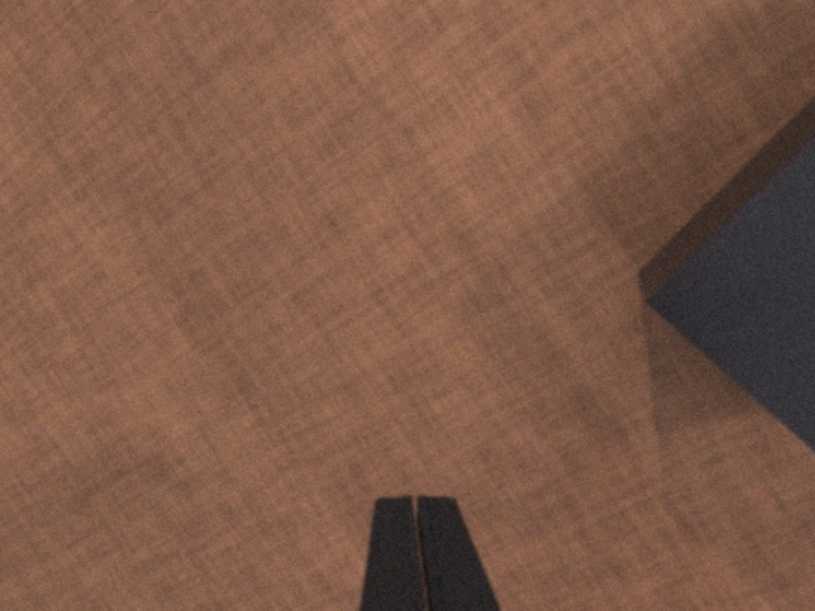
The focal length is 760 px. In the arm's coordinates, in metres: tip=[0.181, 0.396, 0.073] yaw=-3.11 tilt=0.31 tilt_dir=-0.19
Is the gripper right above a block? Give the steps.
Block: at (808, 260)
Going straight down, the gripper lands at: (466, 399)
Offset right in the picture ≈ 0.065 m
Offset up in the picture ≈ 0.046 m
Picture right, in the arm's axes = (cos(yaw), sin(yaw)) = (cos(-3.11), sin(-3.11)) = (-1.000, -0.032)
Picture up, in the arm's axes = (-sin(yaw), cos(yaw)) = (0.032, -1.000)
Move = offset right × picture right + offset up × picture up = 0.065 × (-1.000, -0.032) + 0.046 × (0.032, -1.000) = (-0.064, -0.048) m
Goal = tip + move = (0.181, 0.396) + (-0.064, -0.048) = (0.117, 0.348) m
Length of the move = √((-0.064)² + (-0.048)²) = 0.080 m
Lined up (within 0.02 m)? 0.080 ≥ 0.02, so no
